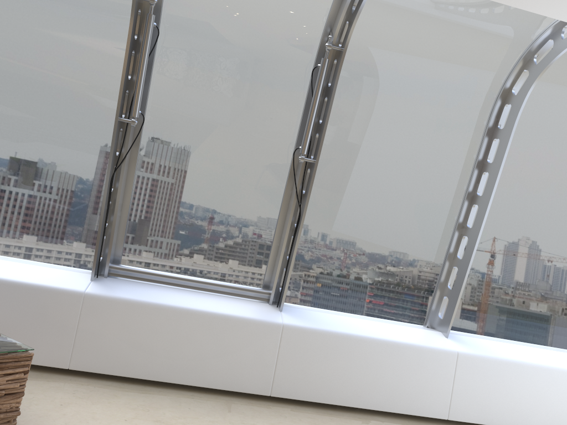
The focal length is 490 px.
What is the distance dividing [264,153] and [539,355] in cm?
310

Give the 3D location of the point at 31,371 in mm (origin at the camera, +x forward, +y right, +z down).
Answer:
(3618, -1854, 1169)

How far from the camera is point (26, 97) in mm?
3808

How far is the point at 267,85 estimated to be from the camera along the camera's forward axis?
157 inches

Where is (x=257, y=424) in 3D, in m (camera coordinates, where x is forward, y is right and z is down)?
(3.39, -0.18, 1.46)

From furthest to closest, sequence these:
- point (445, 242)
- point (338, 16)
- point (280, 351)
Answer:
point (445, 242) > point (280, 351) > point (338, 16)

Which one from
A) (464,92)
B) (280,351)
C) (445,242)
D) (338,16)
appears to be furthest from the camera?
(445,242)

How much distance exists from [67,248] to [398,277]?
2.92 metres

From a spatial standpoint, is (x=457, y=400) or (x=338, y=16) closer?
(x=338, y=16)

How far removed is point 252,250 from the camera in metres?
4.31

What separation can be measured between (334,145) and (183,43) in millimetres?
1472

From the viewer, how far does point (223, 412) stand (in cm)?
349

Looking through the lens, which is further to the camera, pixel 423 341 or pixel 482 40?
pixel 423 341

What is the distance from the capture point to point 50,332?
3.63 metres

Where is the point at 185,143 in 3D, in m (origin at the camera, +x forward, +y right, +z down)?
(4.03, -0.80, -0.57)

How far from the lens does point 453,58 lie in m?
4.01

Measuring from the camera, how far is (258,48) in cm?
391

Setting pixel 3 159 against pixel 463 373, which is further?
pixel 463 373

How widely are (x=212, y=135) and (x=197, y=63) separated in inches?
22.5

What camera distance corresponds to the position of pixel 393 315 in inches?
182

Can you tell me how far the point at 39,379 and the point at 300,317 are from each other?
1992mm

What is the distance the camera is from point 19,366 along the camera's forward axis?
2662 mm

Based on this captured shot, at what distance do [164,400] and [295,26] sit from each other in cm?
298
